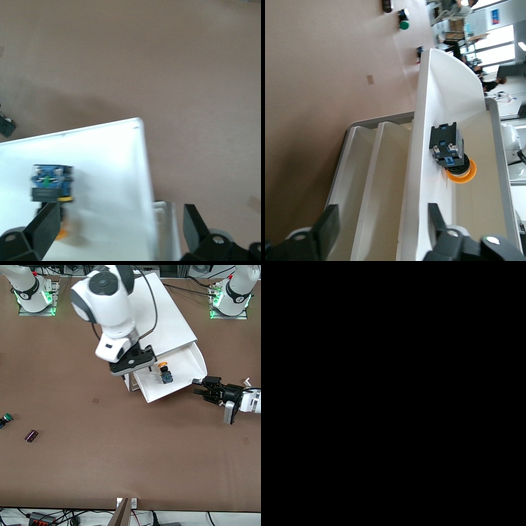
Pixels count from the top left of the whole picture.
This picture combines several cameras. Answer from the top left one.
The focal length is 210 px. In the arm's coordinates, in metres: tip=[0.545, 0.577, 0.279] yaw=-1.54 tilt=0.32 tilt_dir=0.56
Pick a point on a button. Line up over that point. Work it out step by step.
Button: at (47, 181)
Where the gripper would land: (139, 193)
Gap right in the picture ≈ -0.097 m
Gap up in the picture ≈ 0.016 m
Picture right, in the arm's axes = (cos(yaw), sin(yaw)) = (cos(-1.54), sin(-1.54)) = (0.031, -1.000)
Picture up, in the arm's axes = (-sin(yaw), cos(yaw)) = (1.000, 0.031)
Move = gap right × picture right + gap up × picture up = -0.097 × (0.031, -1.000) + 0.016 × (1.000, 0.031) = (0.013, 0.097) m
New position = tip + move = (0.545, 0.577) + (0.013, 0.097) = (0.558, 0.674) m
Length of the move = √(0.013² + 0.097²) = 0.098 m
Lined up to begin with (within 0.02 m)? 0.098 ≥ 0.02, so no
